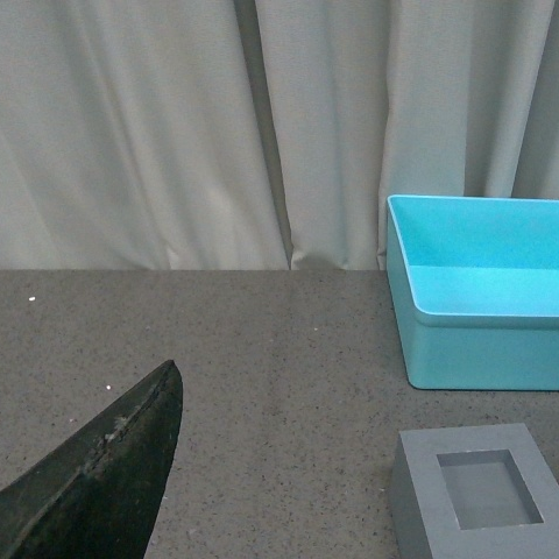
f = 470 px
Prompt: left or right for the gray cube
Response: It's right for the gray cube.

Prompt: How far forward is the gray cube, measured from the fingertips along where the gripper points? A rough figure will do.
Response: 4 in forward.

